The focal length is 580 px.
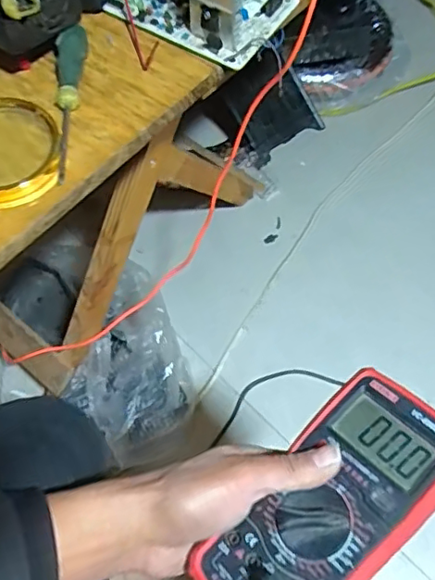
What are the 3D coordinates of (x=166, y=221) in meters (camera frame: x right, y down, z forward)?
(-0.091, -0.122, 1.026)

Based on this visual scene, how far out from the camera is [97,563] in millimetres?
352

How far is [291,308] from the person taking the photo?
98.0 centimetres

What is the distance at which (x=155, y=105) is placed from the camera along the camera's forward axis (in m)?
0.464

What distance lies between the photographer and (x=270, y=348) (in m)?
0.946

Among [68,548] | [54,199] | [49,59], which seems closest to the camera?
[68,548]

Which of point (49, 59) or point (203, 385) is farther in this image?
point (203, 385)

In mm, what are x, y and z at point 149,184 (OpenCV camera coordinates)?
(-81, -126, 687)

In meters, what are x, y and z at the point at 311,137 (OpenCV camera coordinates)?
(0.189, -0.306, 1.147)

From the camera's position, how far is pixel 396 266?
102.0 cm

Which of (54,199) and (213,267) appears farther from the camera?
(213,267)

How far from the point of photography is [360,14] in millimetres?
1128

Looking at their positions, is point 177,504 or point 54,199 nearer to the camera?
point 177,504

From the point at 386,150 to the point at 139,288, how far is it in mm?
579

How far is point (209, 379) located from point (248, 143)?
43.7 centimetres

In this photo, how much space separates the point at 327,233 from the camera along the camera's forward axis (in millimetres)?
1041

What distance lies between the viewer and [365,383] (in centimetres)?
40.5

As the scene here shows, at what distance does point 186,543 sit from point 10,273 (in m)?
0.689

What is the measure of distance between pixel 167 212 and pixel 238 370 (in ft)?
1.045

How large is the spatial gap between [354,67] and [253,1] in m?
0.710

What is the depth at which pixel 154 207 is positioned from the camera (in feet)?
3.495

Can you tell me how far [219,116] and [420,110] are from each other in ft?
1.355

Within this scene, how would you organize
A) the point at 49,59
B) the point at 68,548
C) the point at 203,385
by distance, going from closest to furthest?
the point at 68,548
the point at 49,59
the point at 203,385
